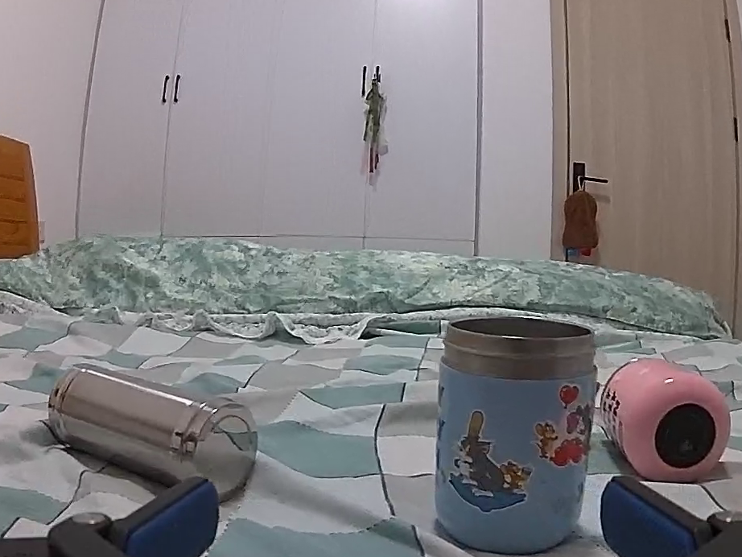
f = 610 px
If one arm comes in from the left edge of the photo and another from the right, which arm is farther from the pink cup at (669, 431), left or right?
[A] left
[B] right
[A]
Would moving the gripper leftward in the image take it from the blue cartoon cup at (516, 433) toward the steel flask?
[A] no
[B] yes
[B]
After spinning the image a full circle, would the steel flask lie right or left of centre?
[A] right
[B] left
[B]
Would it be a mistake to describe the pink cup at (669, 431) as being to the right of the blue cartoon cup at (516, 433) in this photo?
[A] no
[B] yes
[A]
